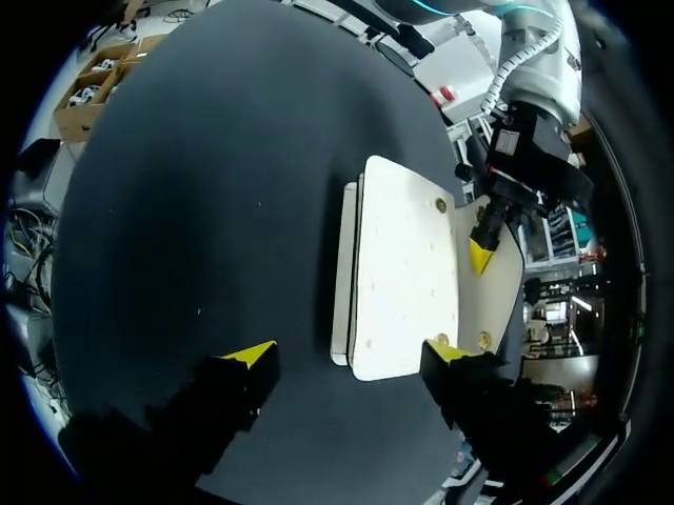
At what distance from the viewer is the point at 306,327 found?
19.0 cm

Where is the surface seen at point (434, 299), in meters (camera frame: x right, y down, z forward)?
(0.084, 0.038, 0.207)

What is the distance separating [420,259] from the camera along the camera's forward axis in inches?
8.08

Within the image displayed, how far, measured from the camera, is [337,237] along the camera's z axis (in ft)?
0.74

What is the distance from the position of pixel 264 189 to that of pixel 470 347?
26.5cm

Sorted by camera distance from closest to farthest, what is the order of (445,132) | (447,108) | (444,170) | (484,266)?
(484,266) → (444,170) → (445,132) → (447,108)

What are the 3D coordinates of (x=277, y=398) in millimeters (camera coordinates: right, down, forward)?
(-63, 119, 160)

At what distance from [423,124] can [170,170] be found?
20.28 inches

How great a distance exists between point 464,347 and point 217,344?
0.25m

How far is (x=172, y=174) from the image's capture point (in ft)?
0.41

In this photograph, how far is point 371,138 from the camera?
291 mm

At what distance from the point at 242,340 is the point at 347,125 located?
28.1cm

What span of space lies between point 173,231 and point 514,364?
1419 millimetres

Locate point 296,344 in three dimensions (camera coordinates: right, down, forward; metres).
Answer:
(-0.047, 0.073, 0.181)

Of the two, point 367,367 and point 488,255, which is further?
point 488,255

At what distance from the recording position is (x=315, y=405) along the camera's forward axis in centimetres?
18.1

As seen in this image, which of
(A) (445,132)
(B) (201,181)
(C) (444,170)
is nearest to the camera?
(B) (201,181)

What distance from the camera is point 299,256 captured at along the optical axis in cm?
19.6

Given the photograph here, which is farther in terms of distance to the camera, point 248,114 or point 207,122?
point 248,114

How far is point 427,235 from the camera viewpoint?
0.22 m

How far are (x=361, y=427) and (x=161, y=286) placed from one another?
0.25m

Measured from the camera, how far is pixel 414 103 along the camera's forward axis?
0.44 m

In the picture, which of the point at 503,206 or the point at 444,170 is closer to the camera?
the point at 503,206
